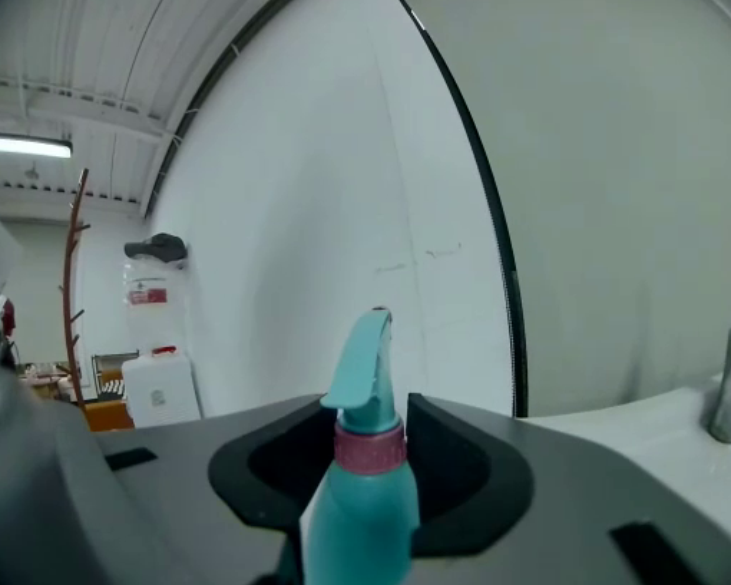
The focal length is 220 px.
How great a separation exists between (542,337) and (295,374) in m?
0.403

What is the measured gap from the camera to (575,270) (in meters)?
0.206

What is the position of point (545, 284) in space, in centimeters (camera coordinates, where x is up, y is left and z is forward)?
(1.0, -23.1, 22.8)

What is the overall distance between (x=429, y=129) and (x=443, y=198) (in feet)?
0.373

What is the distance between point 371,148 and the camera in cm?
30.5

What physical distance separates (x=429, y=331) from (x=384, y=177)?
22.5cm

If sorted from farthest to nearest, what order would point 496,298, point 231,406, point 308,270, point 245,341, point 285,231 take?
point 231,406 > point 245,341 > point 285,231 > point 308,270 > point 496,298

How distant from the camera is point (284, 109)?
45.1 centimetres

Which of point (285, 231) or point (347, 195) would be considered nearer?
point (347, 195)

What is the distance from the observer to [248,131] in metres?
0.555

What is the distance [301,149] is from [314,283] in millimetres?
288

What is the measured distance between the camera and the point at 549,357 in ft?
0.721

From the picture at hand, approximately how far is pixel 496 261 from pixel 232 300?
0.586m

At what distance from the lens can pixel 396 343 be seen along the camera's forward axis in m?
0.274

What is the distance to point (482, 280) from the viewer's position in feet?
0.727

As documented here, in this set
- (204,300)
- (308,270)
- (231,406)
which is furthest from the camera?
(204,300)

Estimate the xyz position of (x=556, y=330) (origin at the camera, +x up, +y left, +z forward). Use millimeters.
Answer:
(-50, -243, 217)

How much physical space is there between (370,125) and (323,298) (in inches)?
11.83

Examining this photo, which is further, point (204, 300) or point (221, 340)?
point (204, 300)

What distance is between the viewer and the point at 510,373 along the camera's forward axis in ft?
0.664

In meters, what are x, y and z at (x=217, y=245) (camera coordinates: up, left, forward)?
(0.144, 0.466, 0.604)

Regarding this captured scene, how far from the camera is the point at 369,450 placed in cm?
8.3

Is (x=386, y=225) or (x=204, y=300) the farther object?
(x=204, y=300)
